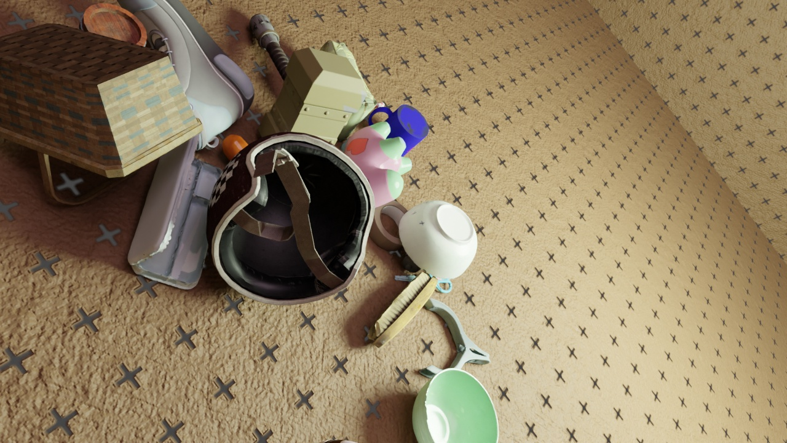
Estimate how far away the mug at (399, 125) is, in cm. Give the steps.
Edge pixels: (376, 107), (417, 144)
Physical size parallel to the image plane ~ 11.2 cm
Apparent size = sqrt((417 - 376)**2 + (144 - 107)**2) = 55 px
Focal length ~ 560 px
Depth = focal length * physical size / apparent size = 560 * 11.2 / 55 = 114.0 cm
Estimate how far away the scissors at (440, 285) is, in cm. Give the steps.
Edge pixels: (394, 278), (452, 287)
Physical size parallel to the image plane ~ 10.9 cm
Apparent size = sqrt((452 - 394)**2 + (287 - 278)**2) = 59 px
Depth = focal length * physical size / apparent size = 560 * 10.9 / 59 = 103.5 cm
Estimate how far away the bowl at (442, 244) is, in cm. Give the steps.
Edge pixels: (399, 238), (477, 238)
Physical size parallel to the image plane ~ 14.1 cm
Apparent size = 477 - 399 = 78 px
Depth = focal length * physical size / apparent size = 560 * 14.1 / 78 = 101.2 cm
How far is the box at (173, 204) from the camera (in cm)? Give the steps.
Edge pixels: (196, 138), (149, 279)
Physical size parallel to the image plane ~ 20.4 cm
Apparent size = sqrt((196 - 149)**2 + (279 - 138)**2) = 149 px
Depth = focal length * physical size / apparent size = 560 * 20.4 / 149 = 76.7 cm
